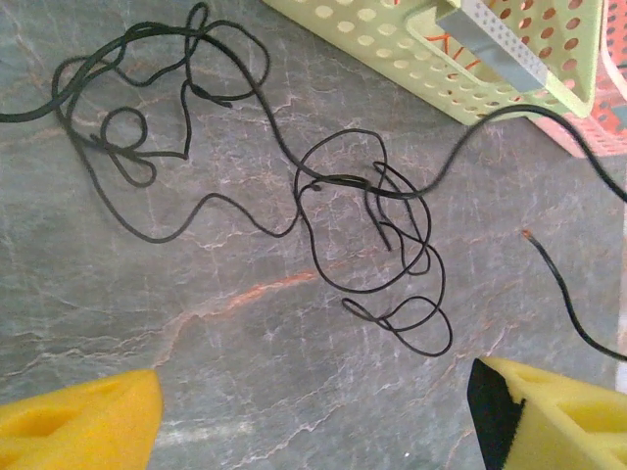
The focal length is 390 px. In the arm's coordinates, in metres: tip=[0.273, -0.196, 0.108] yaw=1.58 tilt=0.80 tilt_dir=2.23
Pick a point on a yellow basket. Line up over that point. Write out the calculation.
Yellow basket: pixel (399, 39)
Where the gripper would land: (175, 316)
Error right in the picture ≈ 0.104 m
Error up in the picture ≈ 0.137 m
Picture right, in the arm's axes = (cos(yaw), sin(yaw)) = (cos(1.58), sin(1.58)) = (-0.009, 1.000)
Picture up, in the arm's axes = (-sin(yaw), cos(yaw)) = (-1.000, -0.009)
Move = error right × picture right + error up × picture up = 0.104 × (-0.009, 1.000) + 0.137 × (-1.000, -0.009) = (-0.138, 0.103) m
New position = tip + move = (0.273, -0.196) + (-0.138, 0.103) = (0.135, -0.093) m
Length of the move = √((-0.138)² + 0.103²) = 0.172 m
Lined up before moving (within 0.02 m)? 0.172 ≥ 0.02, so no
